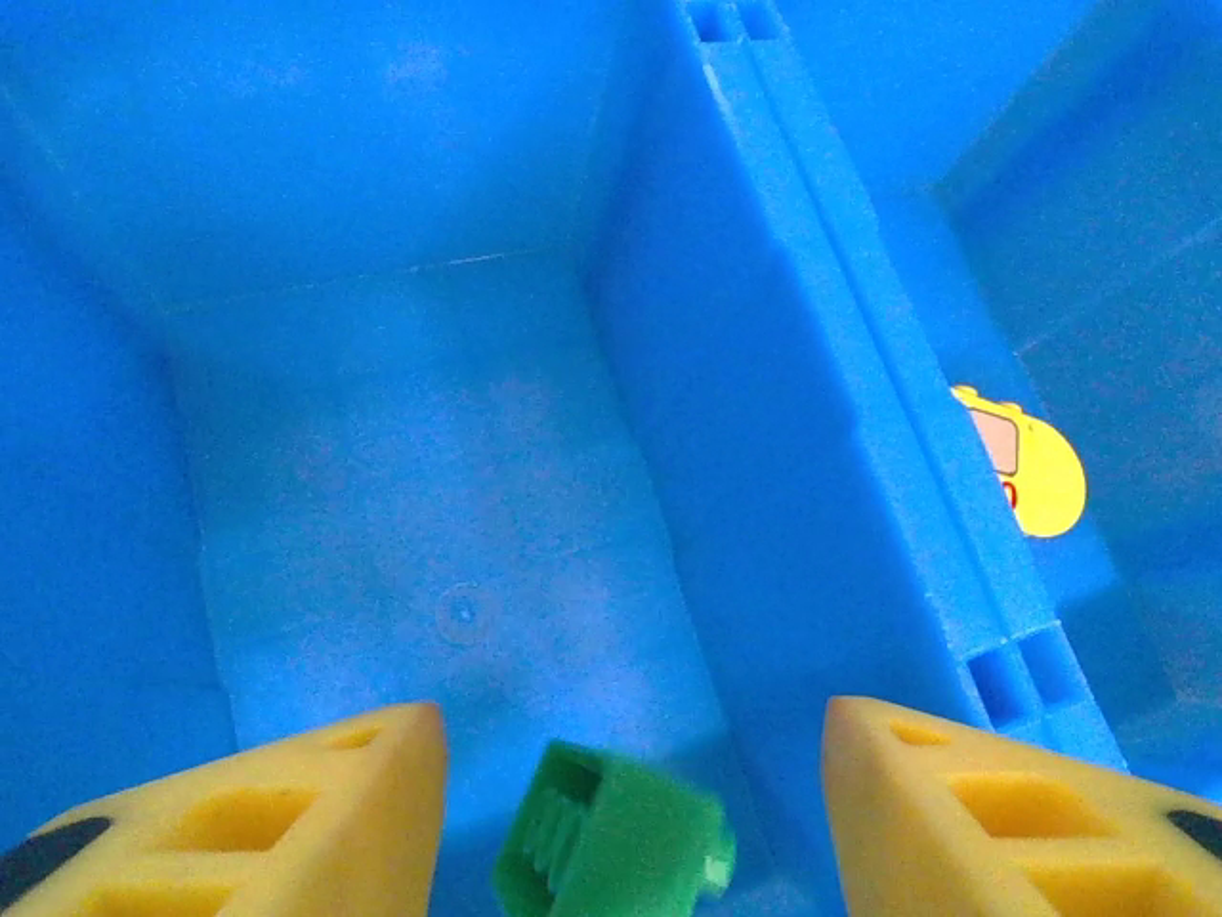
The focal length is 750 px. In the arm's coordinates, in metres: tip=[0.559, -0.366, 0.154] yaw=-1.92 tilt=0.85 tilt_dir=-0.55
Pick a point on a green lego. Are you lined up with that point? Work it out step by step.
Green lego: at (613, 839)
Going straight down, the gripper lands at: (560, 749)
Offset right in the image ~ 0.003 m
Offset up in the image ~ -0.013 m
Image right, in the arm's axes = (cos(yaw), sin(yaw)) = (cos(-1.92), sin(-1.92)) = (-0.342, -0.940)
Image up, in the arm's axes = (-sin(yaw), cos(yaw)) = (0.940, -0.342)
Move = offset right * image right + offset up * image up = 0.003 * (-0.342, -0.940) + (-0.013) * (0.940, -0.342) = (-0.013, 0.002) m
New position = tip + move = (0.559, -0.366) + (-0.013, 0.002) = (0.546, -0.364) m
Distance to move = sqrt((-0.013)**2 + 0.002**2) = 0.013 m
Lined up (within 0.02 m)? 0.013 < 0.02, so yes
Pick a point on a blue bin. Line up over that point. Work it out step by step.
Blue bin: at (485, 358)
Going straight down, the gripper lands at: (560, 749)
Offset right in the image ~ -0.021 m
Offset up in the image ~ 0.115 m
Image right, in the arm's axes = (cos(yaw), sin(yaw)) = (cos(-1.92), sin(-1.92)) = (-0.342, -0.940)
Image up, in the arm's axes = (-sin(yaw), cos(yaw)) = (0.940, -0.342)
Move = offset right * image right + offset up * image up = -0.021 * (-0.342, -0.940) + 0.115 * (0.940, -0.342) = (0.115, -0.020) m
New position = tip + move = (0.559, -0.366) + (0.115, -0.020) = (0.674, -0.386) m
Distance to move = sqrt(0.115**2 + (-0.020)**2) = 0.117 m
Lined up before moving (within 0.02 m)? 0.117 >= 0.02, so no
